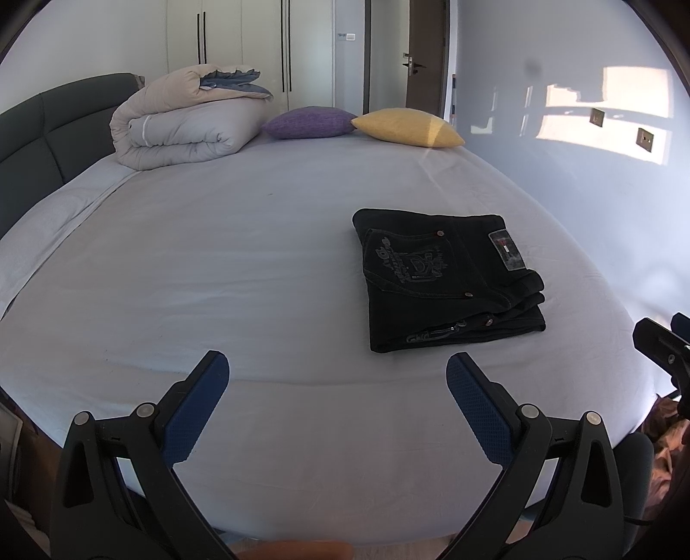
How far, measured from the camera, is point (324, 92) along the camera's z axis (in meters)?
2.111

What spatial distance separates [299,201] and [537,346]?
51.3cm

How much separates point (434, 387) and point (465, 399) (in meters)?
0.168

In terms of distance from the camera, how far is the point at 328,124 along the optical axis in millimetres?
990

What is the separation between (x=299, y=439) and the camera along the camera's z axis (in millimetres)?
209

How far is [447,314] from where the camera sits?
0.273 meters

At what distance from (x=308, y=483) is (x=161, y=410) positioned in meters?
0.177

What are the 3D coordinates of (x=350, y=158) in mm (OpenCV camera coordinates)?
(26, -373, 779)

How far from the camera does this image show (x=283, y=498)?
0.164 meters

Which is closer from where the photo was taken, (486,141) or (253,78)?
(253,78)

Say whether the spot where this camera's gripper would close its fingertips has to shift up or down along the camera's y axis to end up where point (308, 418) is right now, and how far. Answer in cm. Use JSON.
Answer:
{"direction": "down", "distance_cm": 9.9}

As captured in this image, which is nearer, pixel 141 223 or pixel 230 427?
pixel 230 427

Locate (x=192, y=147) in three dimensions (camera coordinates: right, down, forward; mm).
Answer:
(-594, -516, 841)

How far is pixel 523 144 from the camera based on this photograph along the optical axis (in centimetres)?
148.8

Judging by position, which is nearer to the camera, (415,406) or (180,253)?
(415,406)

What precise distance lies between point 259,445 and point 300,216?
407mm

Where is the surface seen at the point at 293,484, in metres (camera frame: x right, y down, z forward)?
(-0.042, 0.178, 0.175)

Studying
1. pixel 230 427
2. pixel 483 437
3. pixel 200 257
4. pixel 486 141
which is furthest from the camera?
pixel 486 141

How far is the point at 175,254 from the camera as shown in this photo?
1.364 ft

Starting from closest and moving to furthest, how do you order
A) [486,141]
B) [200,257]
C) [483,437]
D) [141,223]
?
1. [483,437]
2. [200,257]
3. [141,223]
4. [486,141]

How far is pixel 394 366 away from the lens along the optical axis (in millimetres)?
266

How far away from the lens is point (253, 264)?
0.393 meters

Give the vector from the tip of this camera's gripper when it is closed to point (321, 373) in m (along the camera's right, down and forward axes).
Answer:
(-0.022, 0.065, 0.131)

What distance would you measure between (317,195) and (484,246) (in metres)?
0.367

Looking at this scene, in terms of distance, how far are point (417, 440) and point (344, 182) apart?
22.59 inches

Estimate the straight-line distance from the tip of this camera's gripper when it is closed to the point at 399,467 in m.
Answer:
0.152

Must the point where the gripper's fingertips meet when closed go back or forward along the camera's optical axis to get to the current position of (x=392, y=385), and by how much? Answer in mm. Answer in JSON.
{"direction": "forward", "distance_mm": 120}
